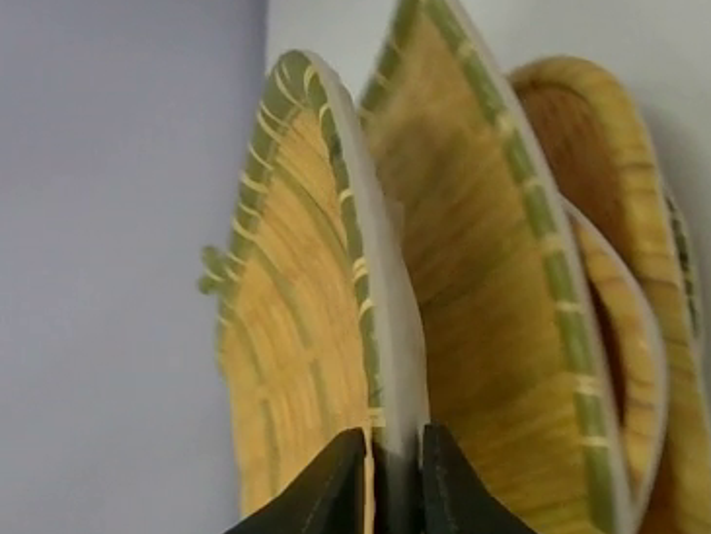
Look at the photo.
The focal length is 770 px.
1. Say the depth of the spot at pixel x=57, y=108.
57.6 centimeters
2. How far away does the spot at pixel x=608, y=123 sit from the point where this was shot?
20.4 centimeters
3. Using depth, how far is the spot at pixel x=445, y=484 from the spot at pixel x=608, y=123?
12.9 centimeters
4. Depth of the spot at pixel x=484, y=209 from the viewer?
18.4 centimeters
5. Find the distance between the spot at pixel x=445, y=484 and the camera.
10.9 centimeters
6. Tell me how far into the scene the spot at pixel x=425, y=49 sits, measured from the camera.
20.1 centimeters
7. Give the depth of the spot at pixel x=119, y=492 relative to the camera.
61.0 centimeters
